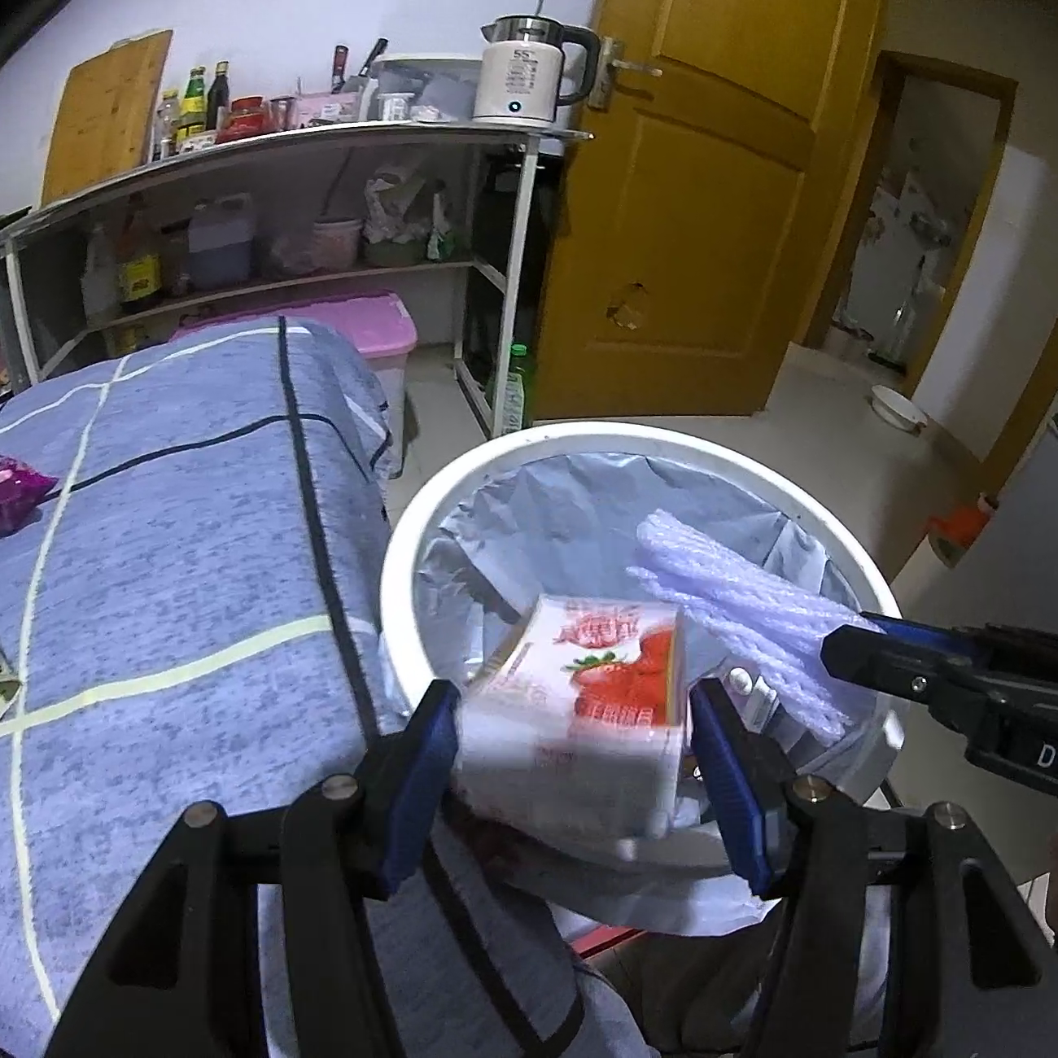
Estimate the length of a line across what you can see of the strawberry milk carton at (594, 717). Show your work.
Physical size ≈ 4.9 cm
Edges: (460, 709), (685, 723)
Size in pixels = sqrt((685 - 460)^2 + (723 - 709)^2) = 225 px
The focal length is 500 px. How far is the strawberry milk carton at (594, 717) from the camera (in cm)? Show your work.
Distance = focal length * physical size / size in pixels = 500 * 4.9 / 225 = 10.9 cm
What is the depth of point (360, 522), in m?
0.227
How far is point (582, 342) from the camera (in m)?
1.119
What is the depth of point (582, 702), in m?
0.106
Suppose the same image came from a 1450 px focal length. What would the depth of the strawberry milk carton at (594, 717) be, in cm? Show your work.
Distance = focal length * physical size / size in pixels = 1450 * 4.9 / 225 = 31.6 cm
